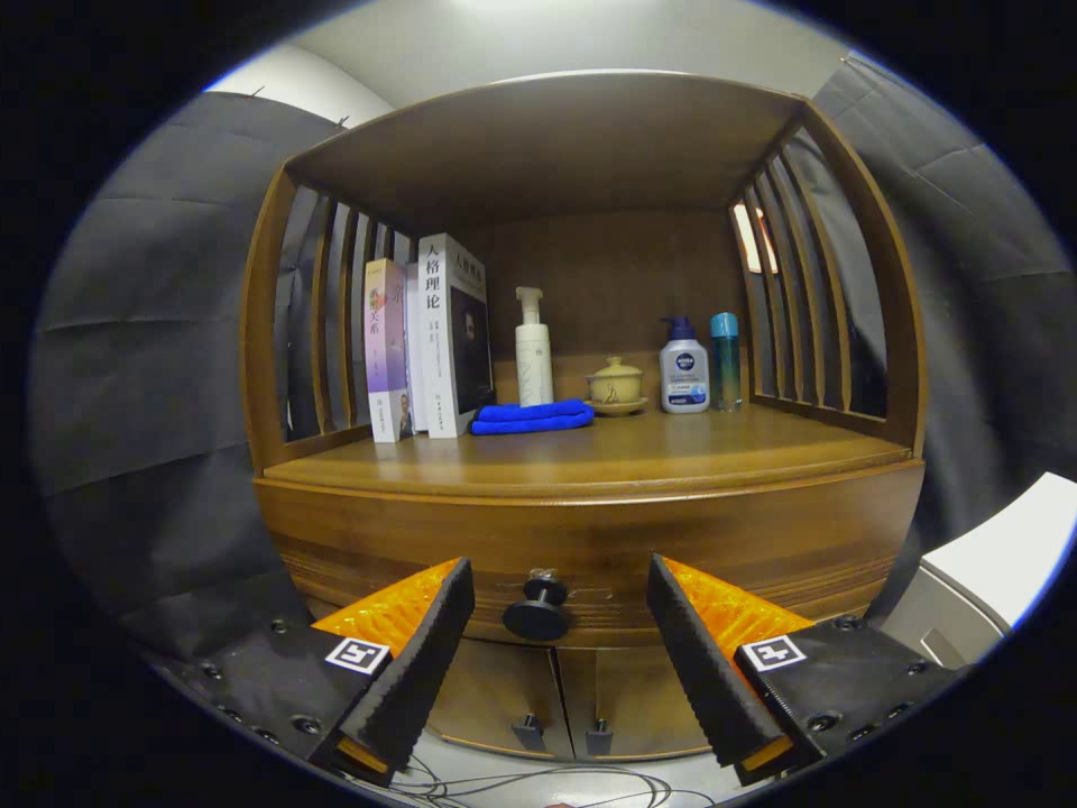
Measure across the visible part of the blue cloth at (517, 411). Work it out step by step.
Physical size ≈ 12.9 cm
Edge pixels: (477, 415), (590, 406)
Apparent size = sqrt((590 - 477)^2 + (415 - 406)^2) = 113 px
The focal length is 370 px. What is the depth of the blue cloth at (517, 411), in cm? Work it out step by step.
Distance from the camera = focal length * physical size / apparent size = 370 * 12.9 / 113 = 42.2 cm
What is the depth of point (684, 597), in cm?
10.5
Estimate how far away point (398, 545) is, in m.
0.232
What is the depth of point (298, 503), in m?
0.242
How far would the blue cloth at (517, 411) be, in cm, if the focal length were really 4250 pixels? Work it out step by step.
Distance from the camera = focal length * physical size / apparent size = 4250 * 12.9 / 113 = 485.2 cm
